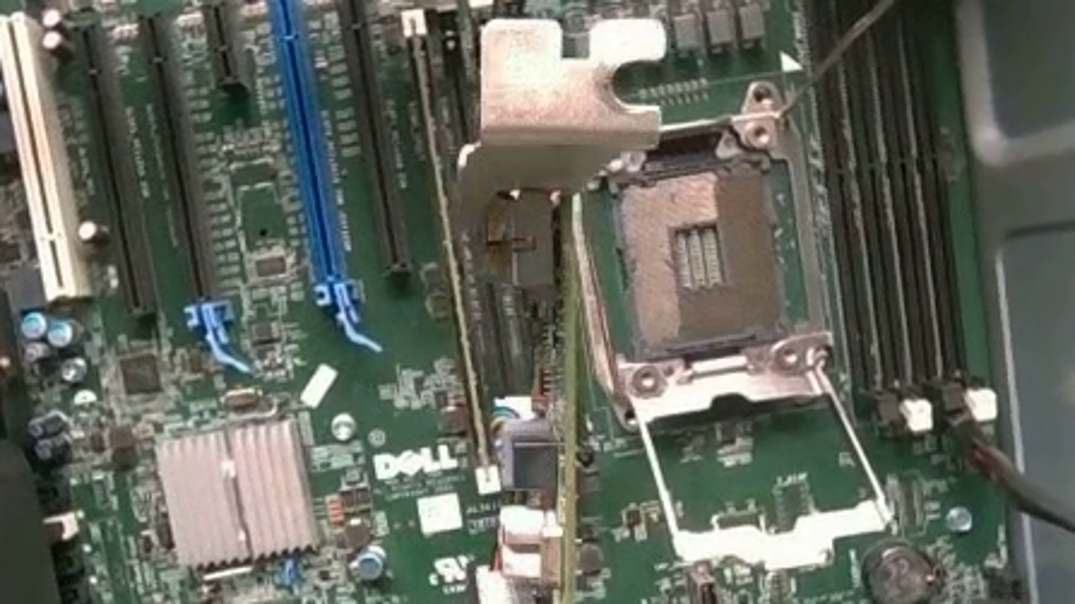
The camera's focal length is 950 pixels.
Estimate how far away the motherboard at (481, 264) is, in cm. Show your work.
True size ≈ 30.2 cm
Opposite edges: (23, 336), (967, 188)
Apparent size = sqrt((967 - 23)^2 + (336 - 188)^2) = 956 px
Depth = focal length * true size / apparent size = 950 * 30.2 / 956 = 30.0 cm
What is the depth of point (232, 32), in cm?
28.7
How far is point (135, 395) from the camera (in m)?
0.303
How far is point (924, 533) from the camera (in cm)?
31.2
